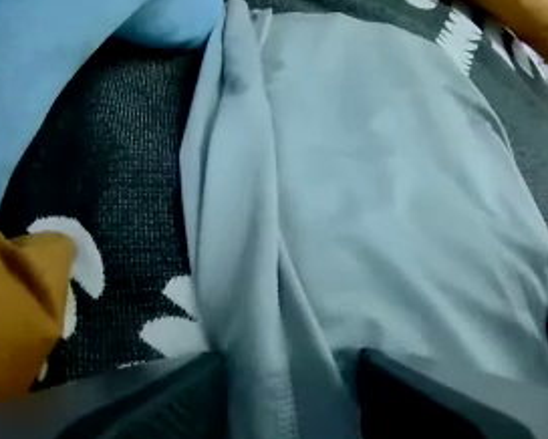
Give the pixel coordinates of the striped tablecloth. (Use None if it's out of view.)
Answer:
None
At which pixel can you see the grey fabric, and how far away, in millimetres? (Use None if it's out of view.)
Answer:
x=393, y=178, 158 millimeters
